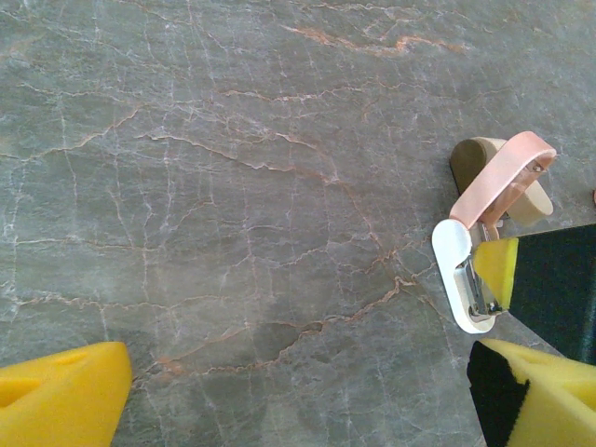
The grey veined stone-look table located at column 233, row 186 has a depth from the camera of 17.7 centimeters.
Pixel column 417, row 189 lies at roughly 23.1 centimeters from the camera.
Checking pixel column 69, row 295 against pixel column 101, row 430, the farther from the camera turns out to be pixel column 69, row 295.
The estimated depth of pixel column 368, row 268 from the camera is 19.5 centimeters.
